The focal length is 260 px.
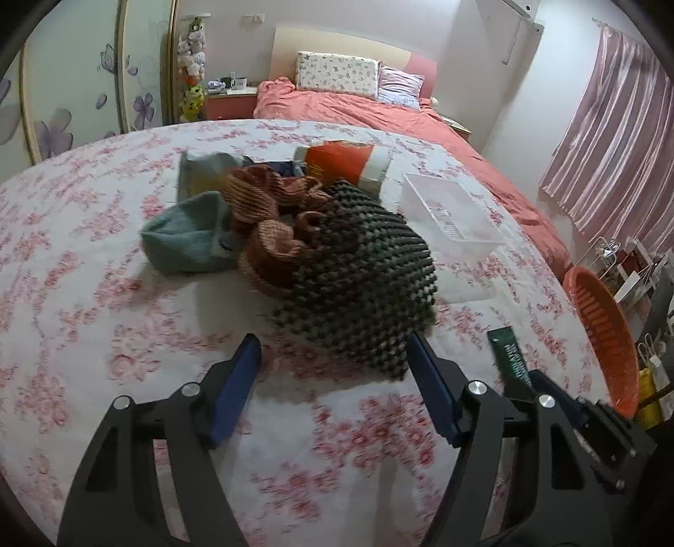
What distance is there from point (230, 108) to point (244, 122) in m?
1.670

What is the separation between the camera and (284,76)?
1.582 metres

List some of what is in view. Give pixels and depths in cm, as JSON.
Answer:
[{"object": "brown woven cloth", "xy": [269, 210], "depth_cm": 11.9}, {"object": "teal cloth", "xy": [185, 240], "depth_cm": 13.3}, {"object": "black woven mat", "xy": [362, 269], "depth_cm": 12.8}, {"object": "orange paper cup", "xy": [341, 162], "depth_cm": 19.8}]

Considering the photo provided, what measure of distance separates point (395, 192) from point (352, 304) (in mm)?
169

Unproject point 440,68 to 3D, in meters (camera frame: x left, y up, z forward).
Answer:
(-1.012, 1.997, 1.746)

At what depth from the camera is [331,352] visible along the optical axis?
5.04 inches

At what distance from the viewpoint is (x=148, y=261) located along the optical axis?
0.137 m

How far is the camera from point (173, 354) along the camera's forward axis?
0.107 meters

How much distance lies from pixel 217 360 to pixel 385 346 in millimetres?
84

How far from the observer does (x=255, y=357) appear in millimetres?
110

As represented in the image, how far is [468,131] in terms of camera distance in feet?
6.717

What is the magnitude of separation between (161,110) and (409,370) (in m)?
2.372

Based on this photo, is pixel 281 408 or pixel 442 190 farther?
pixel 442 190

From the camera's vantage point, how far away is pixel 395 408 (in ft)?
0.371

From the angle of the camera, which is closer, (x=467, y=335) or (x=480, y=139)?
(x=467, y=335)

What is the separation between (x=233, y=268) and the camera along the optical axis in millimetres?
148

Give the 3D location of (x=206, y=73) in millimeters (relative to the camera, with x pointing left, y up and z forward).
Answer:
(1061, 1654, 1433)

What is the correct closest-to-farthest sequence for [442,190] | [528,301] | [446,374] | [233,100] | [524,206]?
[446,374] < [528,301] < [442,190] < [524,206] < [233,100]
